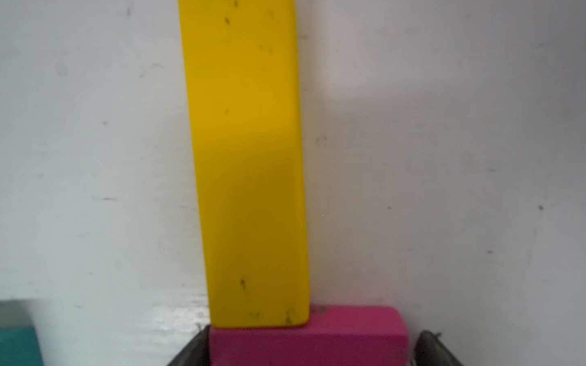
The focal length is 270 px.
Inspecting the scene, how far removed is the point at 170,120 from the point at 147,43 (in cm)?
2.2

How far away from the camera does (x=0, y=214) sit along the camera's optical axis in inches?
3.85

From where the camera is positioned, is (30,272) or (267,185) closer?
(267,185)

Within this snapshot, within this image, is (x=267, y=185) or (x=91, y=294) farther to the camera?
(x=91, y=294)

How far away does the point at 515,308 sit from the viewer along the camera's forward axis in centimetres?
9.2

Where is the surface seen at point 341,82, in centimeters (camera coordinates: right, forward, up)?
(1.6, 8.8, 3.0)

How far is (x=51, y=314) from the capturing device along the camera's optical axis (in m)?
0.10

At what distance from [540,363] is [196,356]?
0.12m

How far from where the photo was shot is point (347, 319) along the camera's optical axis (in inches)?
3.45

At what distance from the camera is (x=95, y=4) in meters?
0.09

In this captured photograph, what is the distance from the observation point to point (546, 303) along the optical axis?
9.1 cm

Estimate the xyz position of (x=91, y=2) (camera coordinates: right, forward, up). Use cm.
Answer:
(-6.1, 8.8, 5.1)

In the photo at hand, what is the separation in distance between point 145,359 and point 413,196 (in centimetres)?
11.3

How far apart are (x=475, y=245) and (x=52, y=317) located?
0.15m

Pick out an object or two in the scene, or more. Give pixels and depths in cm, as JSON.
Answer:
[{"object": "short magenta bar", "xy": [309, 364], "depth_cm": 8.3}, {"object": "yellow bar", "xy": [247, 147], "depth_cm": 7.8}]

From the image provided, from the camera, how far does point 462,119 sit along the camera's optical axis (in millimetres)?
87

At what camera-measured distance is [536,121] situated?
8.6 cm
